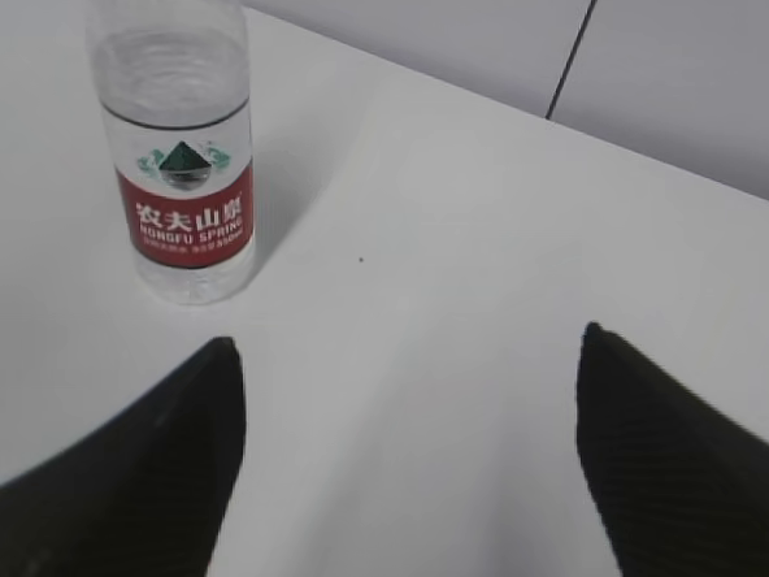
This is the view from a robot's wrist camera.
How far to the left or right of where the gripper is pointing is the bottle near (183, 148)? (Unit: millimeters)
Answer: My estimate is 91 millimeters to the left.
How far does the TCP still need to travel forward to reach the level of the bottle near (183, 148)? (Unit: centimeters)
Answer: The bottle near (183, 148) is 15.7 centimeters ahead.
